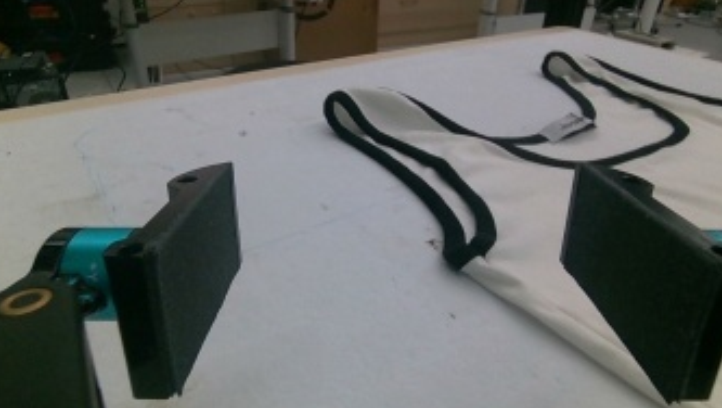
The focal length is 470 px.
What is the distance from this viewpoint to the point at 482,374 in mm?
159

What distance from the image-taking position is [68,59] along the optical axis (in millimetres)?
1965

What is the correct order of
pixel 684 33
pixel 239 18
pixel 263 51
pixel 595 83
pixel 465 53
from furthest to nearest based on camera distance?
pixel 684 33
pixel 263 51
pixel 239 18
pixel 465 53
pixel 595 83

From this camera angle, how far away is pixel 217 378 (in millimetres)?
153

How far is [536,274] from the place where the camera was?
20.2 cm

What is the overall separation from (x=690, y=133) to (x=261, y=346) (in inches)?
13.47

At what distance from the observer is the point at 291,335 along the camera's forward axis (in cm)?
16.9

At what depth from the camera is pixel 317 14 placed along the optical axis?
1992 mm

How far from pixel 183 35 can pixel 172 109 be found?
1.49 metres

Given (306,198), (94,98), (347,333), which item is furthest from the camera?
(94,98)

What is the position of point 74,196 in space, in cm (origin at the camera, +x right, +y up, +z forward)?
(-14.5, 0.4, 23.7)

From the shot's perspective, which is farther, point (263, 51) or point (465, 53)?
point (263, 51)

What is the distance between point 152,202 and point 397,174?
0.13 m

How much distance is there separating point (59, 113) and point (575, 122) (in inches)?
14.33

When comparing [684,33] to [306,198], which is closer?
[306,198]

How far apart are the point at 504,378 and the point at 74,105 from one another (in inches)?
13.30

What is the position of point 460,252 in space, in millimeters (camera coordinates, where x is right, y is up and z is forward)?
(44, -21, 208)

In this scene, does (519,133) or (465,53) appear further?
(465,53)

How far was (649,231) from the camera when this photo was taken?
81 mm

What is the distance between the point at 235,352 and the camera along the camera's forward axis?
6.36 inches

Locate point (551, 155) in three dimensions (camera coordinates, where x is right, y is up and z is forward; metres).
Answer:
(0.122, 0.031, 0.300)

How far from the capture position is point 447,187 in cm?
25.9

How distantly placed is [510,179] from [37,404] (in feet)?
0.83
